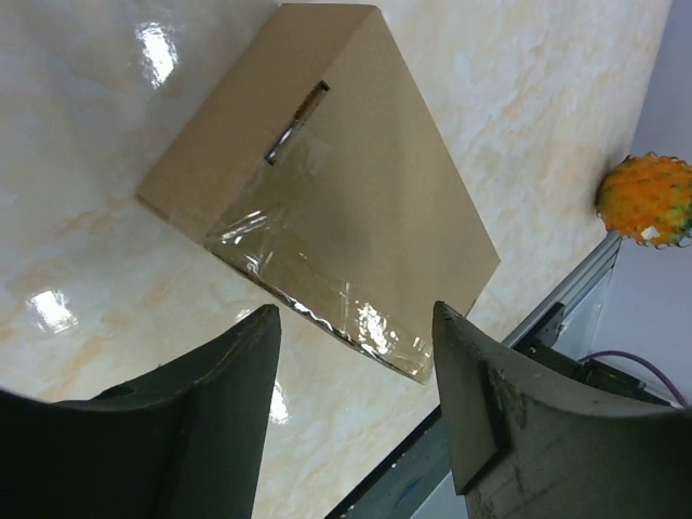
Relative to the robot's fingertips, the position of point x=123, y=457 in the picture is lower.
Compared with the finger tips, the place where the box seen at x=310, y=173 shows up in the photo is higher.
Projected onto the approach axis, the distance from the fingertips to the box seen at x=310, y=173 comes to 3cm.
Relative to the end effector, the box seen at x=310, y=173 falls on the left.
